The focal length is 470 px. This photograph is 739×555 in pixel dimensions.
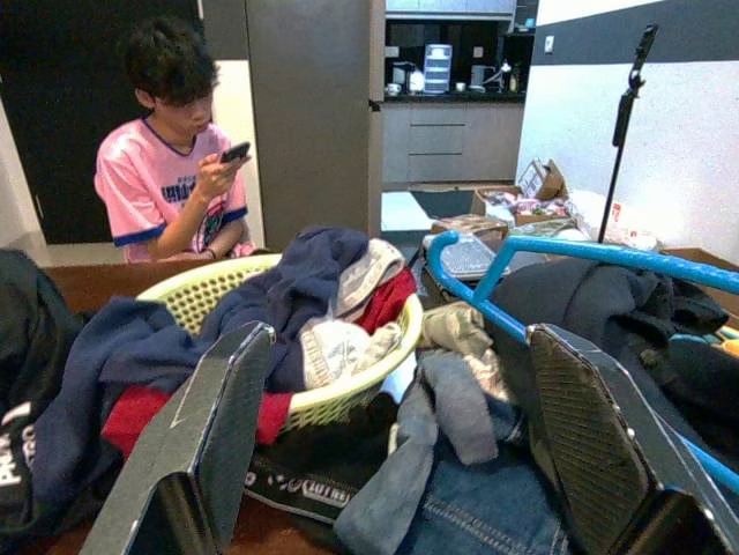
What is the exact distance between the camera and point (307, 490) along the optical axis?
1.140 ft

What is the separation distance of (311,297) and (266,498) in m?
0.17

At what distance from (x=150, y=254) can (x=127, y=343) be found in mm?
1011

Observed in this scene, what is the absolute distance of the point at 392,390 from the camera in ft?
1.54

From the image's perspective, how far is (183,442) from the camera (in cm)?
7.1

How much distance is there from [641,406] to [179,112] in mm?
1243

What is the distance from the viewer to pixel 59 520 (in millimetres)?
336

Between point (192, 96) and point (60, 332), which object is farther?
point (192, 96)

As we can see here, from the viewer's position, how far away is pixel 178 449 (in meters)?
0.07

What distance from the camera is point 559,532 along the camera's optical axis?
0.29 m

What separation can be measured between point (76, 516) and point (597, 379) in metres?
0.39

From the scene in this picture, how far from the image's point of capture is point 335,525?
0.32 m

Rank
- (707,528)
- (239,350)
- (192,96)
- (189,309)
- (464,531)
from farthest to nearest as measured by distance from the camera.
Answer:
(192,96), (189,309), (464,531), (239,350), (707,528)

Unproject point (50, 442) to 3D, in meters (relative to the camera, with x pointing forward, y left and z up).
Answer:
(0.326, 0.225, -0.113)

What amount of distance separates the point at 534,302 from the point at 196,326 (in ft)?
1.31

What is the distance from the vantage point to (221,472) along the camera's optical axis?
7.7 cm

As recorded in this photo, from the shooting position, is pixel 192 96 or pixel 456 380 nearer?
pixel 456 380

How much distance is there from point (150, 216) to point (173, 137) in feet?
0.69

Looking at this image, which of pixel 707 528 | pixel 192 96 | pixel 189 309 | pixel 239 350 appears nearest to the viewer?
pixel 707 528

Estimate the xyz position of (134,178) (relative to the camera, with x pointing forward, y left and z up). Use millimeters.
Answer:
(1156, 591, 245)

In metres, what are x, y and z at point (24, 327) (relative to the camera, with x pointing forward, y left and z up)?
(0.382, 0.285, -0.040)

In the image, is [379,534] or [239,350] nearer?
[239,350]

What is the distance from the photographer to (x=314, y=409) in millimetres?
377
